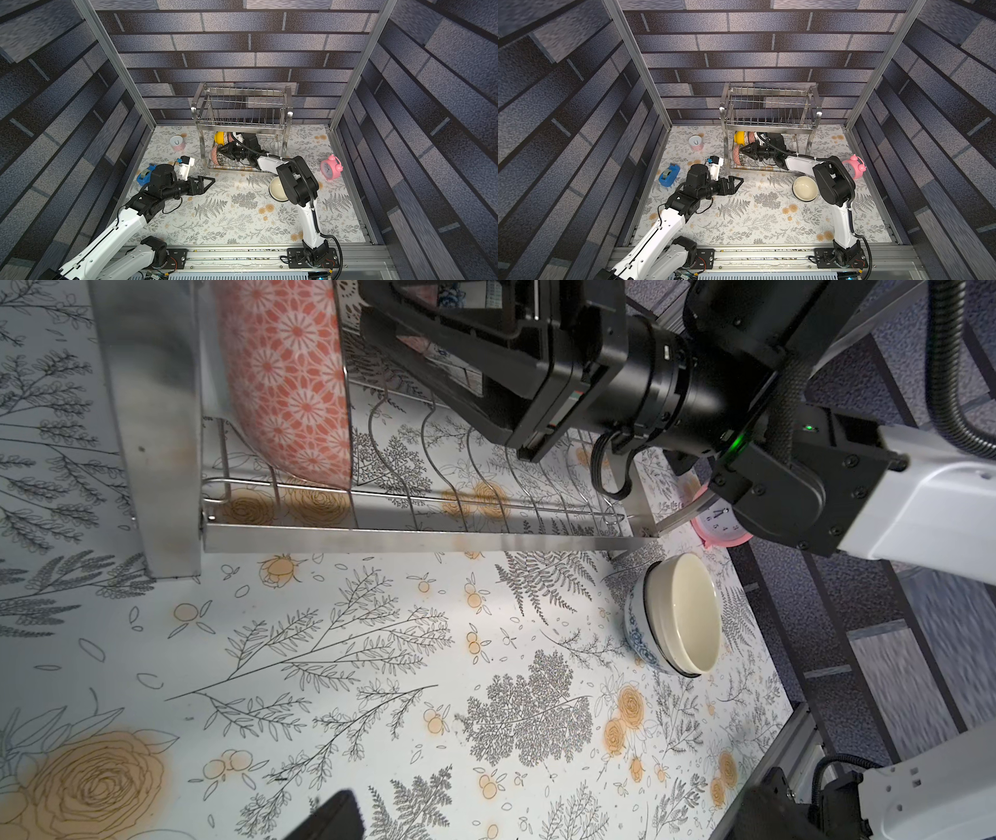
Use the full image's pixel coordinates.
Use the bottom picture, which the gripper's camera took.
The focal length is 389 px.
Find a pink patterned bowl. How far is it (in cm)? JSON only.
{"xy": [287, 359], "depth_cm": 15.6}
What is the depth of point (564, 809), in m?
0.311
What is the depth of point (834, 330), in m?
0.181
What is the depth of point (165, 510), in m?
0.154
